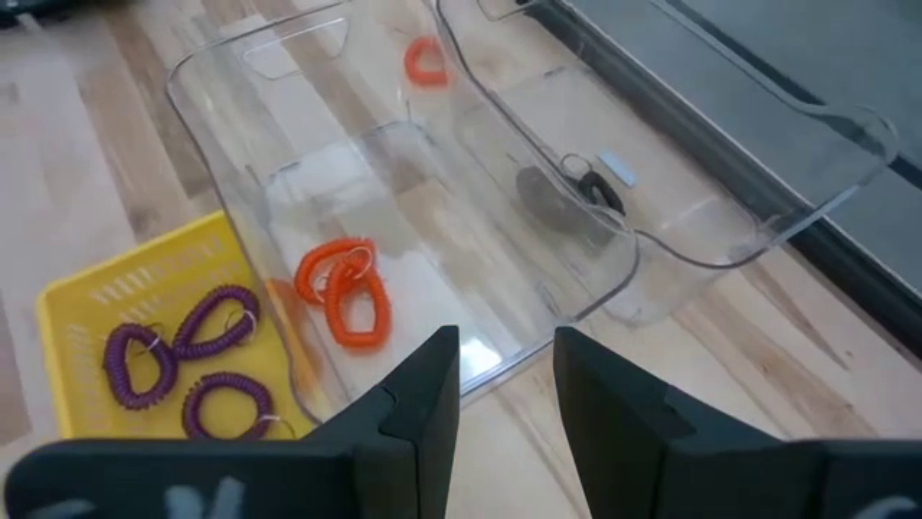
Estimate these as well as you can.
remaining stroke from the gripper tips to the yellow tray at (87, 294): 14.7 cm
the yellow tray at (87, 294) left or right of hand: Left
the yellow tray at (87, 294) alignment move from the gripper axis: Left 22.7 cm / down 5.5 cm
